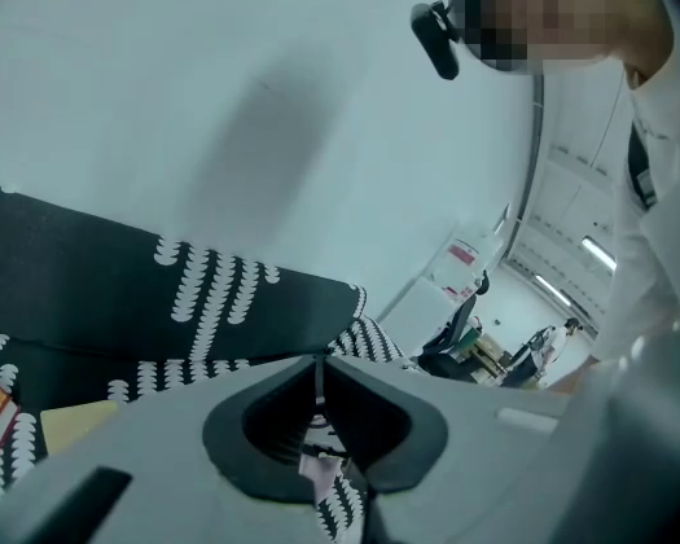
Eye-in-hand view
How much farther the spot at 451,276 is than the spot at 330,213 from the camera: 60.8 cm.
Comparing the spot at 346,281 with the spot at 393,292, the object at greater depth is the spot at 393,292.
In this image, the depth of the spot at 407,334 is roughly 125.9 cm.
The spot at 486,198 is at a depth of 136.4 cm.
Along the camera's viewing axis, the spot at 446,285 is 118.9 cm out.
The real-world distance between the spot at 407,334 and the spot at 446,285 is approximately 40.5 cm.
